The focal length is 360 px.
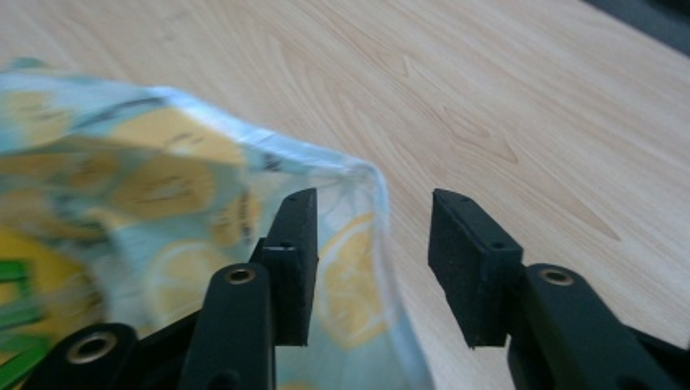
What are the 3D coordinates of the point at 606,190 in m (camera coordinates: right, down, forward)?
(0.165, -0.002, 0.221)

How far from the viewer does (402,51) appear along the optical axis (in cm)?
27.5

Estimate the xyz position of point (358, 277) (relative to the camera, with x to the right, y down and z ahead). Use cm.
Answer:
(0.8, 4.4, 18.8)

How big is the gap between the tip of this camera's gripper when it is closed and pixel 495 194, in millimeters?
135

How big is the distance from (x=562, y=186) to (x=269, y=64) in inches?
8.56

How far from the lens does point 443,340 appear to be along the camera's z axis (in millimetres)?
176

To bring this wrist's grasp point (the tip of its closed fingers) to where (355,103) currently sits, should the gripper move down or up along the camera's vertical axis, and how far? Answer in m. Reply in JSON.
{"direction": "up", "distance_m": 0.071}

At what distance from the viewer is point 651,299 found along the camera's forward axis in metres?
0.189

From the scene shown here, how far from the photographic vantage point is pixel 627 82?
267mm

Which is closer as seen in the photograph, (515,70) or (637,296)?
(637,296)

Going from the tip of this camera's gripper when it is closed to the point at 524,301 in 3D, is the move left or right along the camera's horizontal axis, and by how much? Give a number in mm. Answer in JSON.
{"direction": "right", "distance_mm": 25}

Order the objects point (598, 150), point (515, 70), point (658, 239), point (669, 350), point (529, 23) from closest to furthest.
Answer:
point (669, 350)
point (658, 239)
point (598, 150)
point (515, 70)
point (529, 23)

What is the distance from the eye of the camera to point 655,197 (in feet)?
0.720

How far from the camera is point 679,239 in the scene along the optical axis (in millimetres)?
207

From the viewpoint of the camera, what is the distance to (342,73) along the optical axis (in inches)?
10.25

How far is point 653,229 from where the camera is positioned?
209 millimetres

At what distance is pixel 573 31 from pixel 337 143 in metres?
0.230

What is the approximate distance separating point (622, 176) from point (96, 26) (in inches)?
15.51

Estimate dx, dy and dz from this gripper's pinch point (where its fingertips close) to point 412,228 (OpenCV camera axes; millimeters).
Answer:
(30, 13, 92)

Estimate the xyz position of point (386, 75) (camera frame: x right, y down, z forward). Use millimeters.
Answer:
(31, -88, 261)

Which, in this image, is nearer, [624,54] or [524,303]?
[524,303]

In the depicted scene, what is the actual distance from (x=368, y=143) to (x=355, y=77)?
0.061 meters

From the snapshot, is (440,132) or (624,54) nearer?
(440,132)

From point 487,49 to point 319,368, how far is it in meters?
0.259

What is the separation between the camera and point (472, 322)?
7.6 centimetres

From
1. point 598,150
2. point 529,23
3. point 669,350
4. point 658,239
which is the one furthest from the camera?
point 529,23
